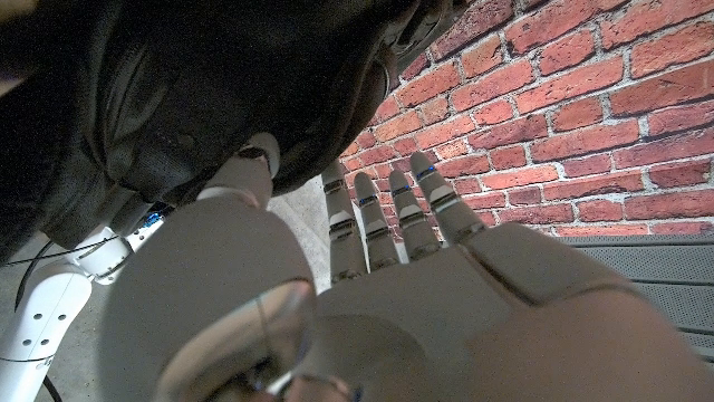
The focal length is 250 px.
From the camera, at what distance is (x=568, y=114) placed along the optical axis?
0.572 meters

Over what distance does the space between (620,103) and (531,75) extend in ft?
0.577

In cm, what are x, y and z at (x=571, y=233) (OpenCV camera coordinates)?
(65.8, 7.4, 74.3)

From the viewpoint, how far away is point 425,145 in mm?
821

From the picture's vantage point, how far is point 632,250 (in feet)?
3.971

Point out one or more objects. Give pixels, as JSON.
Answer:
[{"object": "backpack", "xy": [167, 91]}]

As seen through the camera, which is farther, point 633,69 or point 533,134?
point 533,134

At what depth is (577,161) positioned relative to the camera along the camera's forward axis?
0.623 m

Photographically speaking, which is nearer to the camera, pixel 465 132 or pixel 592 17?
pixel 592 17

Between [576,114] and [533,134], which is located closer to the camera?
[576,114]

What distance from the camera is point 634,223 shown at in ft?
2.102

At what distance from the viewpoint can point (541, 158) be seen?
0.662 m

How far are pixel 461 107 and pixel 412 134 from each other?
0.568ft

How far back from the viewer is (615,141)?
557 millimetres

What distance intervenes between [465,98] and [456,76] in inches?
2.34

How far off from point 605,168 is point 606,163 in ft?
0.041

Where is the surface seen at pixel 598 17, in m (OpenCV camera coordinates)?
(0.448, -0.317, 0.452)

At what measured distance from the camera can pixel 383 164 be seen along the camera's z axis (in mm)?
989
